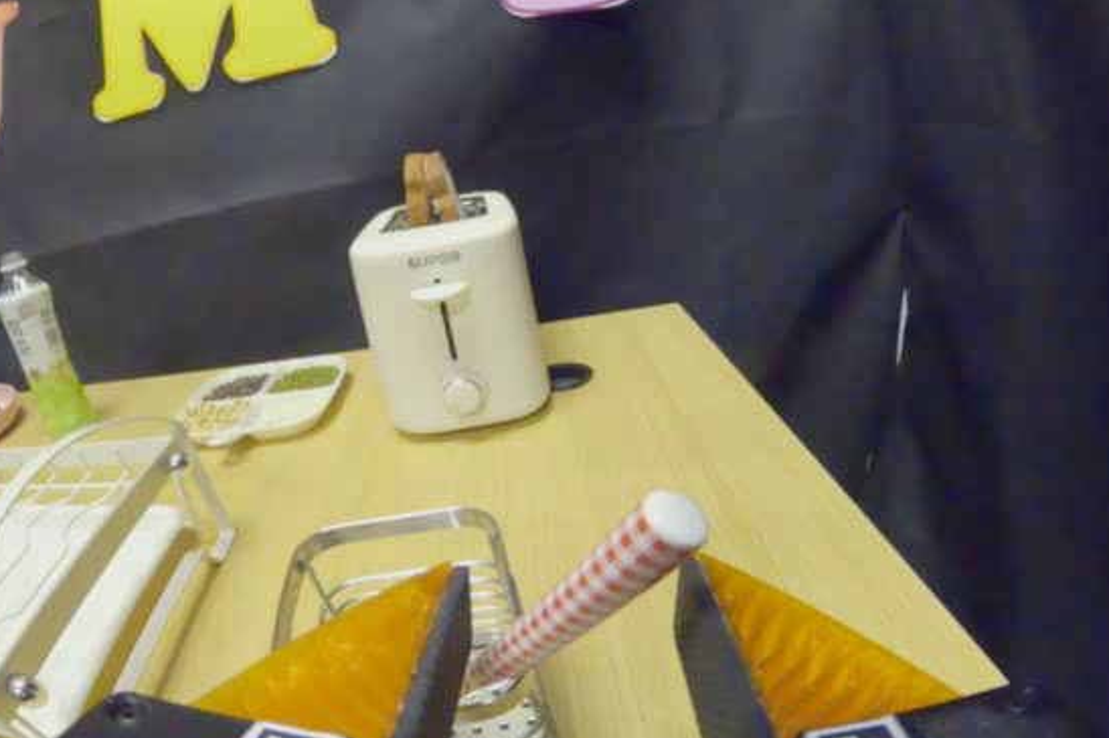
Say the depth of the green-capped tube. 17.8 inches
Find the distance between the wooden table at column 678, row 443 and the white toaster at column 450, row 318. 6.9 inches
Teleop here, how wide is the white toaster so I can set the jaws? 4.5 inches
